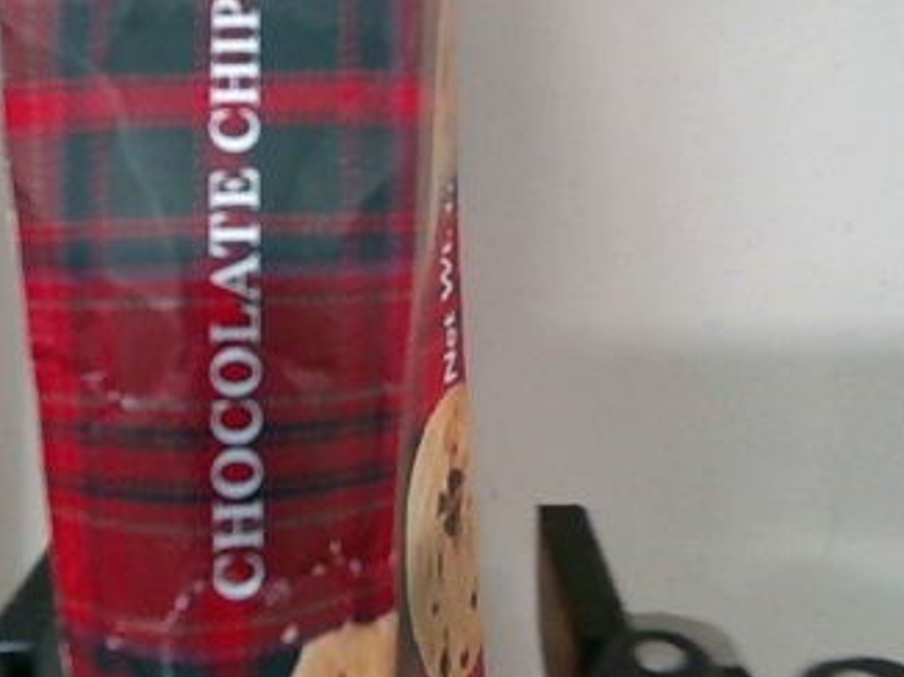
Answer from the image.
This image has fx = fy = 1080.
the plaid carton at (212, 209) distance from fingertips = 0.105 m
